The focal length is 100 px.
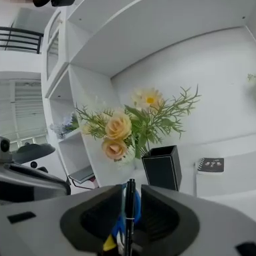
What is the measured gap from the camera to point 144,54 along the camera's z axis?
1.298 feet

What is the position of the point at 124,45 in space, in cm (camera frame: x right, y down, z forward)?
(-1.4, -30.5, 31.8)

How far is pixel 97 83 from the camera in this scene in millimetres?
428

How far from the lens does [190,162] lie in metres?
0.353

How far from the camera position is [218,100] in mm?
292

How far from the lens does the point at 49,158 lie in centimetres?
72.2

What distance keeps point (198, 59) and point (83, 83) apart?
0.455 metres

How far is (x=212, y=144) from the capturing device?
305mm

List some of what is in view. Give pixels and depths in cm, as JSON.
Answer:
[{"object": "small notebook", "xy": [210, 164], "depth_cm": 26.9}]

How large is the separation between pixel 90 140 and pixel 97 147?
0.035 m

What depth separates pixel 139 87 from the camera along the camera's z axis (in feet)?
1.506

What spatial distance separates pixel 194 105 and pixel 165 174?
28.4cm

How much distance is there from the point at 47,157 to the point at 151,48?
3.374 feet

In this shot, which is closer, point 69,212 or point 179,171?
point 69,212

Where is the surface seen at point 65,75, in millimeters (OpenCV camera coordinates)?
(-255, -218, 355)

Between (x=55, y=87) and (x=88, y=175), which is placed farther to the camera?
(x=55, y=87)

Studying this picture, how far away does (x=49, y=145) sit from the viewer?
0.791 m

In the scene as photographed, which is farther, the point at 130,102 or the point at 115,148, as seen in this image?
the point at 130,102
